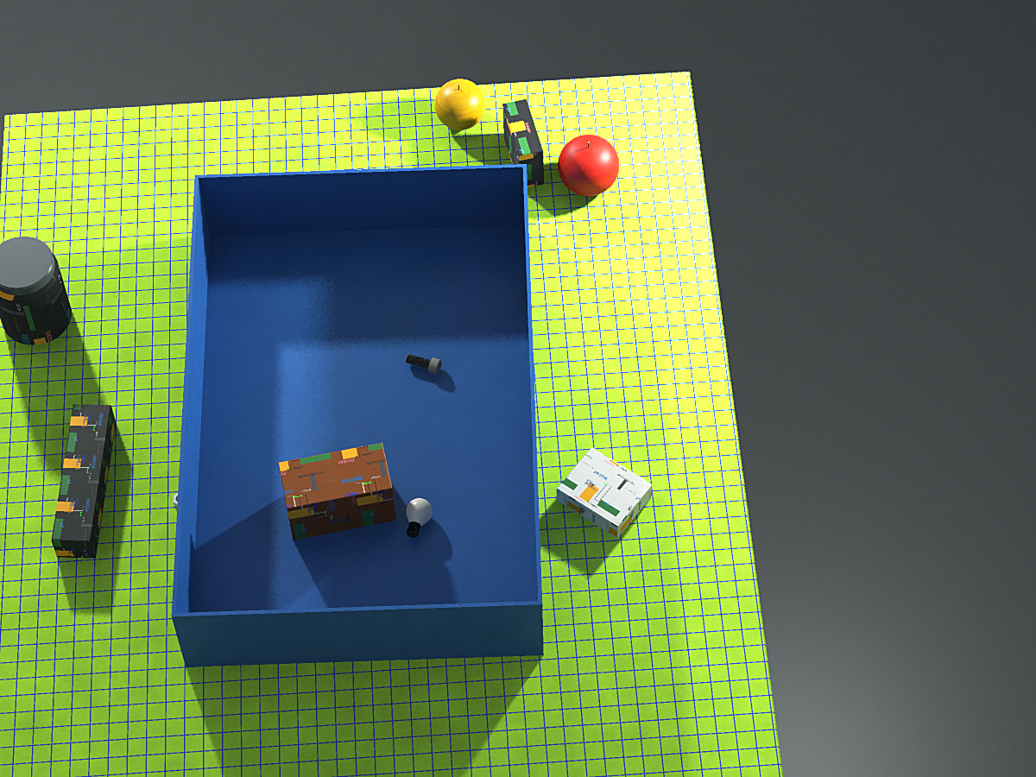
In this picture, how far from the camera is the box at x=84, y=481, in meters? about 2.95 metres
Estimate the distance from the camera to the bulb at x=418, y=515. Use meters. about 2.93 metres
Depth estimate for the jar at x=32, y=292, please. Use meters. about 3.01 metres
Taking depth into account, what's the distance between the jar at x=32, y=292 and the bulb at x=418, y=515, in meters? about 0.53 metres
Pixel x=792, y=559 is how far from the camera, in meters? about 3.96 metres
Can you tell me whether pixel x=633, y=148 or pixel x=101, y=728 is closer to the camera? pixel x=101, y=728
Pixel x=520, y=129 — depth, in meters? about 3.18 metres
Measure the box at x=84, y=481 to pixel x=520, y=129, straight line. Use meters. about 0.70 metres
